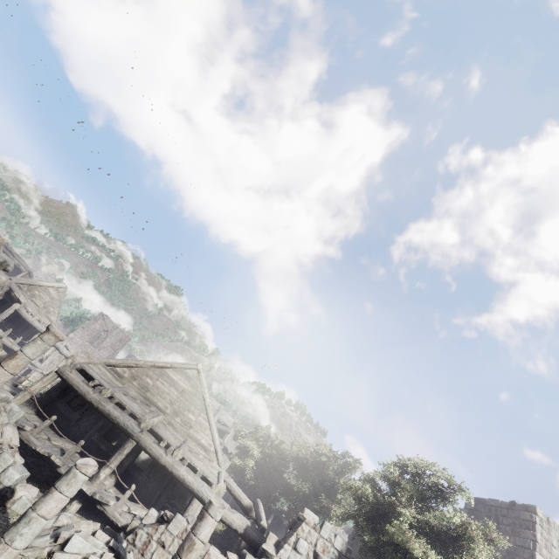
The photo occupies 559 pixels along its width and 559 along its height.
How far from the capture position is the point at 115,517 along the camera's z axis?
10242mm

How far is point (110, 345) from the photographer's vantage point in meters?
41.0

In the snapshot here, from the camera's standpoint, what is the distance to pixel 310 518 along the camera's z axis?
10.9 metres

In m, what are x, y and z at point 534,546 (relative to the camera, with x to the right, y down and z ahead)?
(12.71, 13.28, 13.91)

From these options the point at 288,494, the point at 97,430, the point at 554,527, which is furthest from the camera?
the point at 288,494

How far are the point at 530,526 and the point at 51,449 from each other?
23.0m

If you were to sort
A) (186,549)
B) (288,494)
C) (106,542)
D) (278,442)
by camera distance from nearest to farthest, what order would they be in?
(186,549)
(106,542)
(288,494)
(278,442)

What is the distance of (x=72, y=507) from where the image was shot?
9.95 m

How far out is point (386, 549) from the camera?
36.8 feet

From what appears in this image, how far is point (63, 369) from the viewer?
1219 centimetres

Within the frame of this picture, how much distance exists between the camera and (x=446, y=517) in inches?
436

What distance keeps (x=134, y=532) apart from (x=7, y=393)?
630 cm

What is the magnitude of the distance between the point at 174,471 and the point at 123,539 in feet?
9.76

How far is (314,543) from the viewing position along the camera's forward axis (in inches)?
400

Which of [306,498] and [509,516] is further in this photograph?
[306,498]

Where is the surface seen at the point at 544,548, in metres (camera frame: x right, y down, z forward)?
(13.26, 13.44, 13.98)

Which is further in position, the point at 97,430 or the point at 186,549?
the point at 97,430

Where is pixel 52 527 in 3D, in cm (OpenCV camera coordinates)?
(-649, 712, 801)

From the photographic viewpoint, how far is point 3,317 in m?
21.2

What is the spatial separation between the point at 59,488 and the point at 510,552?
21077mm

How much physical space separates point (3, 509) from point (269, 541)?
8.28 m

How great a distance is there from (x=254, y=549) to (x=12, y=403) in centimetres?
1054
